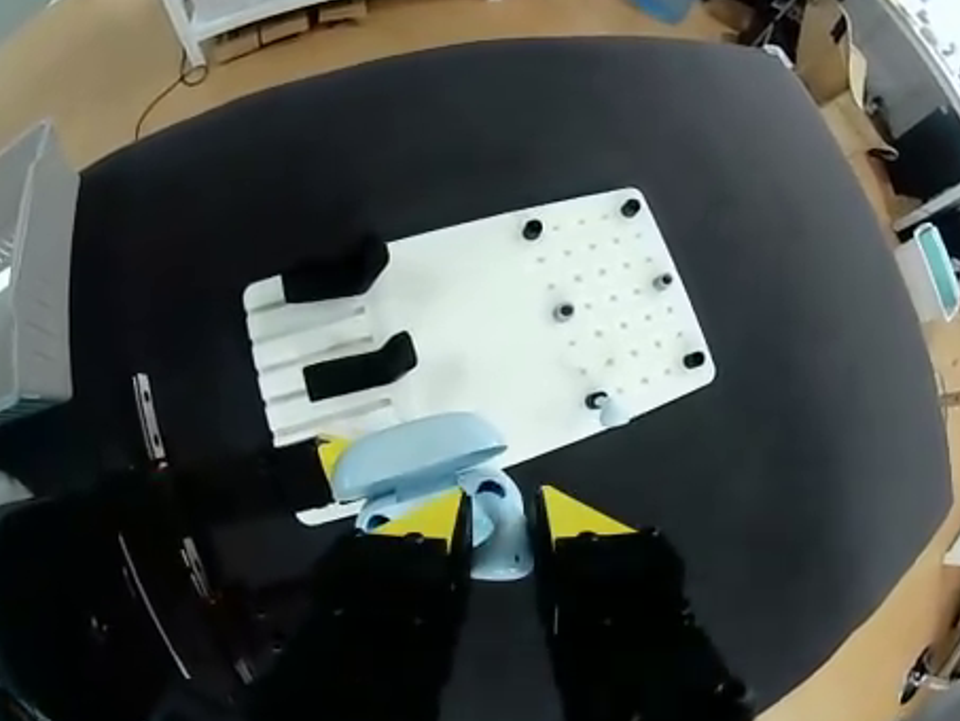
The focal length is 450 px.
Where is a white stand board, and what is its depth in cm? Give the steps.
Location: (480, 293)
Opposite edges: (444, 230), (511, 464)
Size in pixels = sqrt((511 - 444)^2 + (464 - 230)^2) = 243 px
Real size ≈ 15.7 cm
Distance from the camera = focal length * real size / size in pixels = 450 * 15.7 / 243 = 29.1 cm
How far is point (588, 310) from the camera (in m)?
0.296
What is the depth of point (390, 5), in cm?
128.8
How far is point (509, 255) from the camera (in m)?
0.295
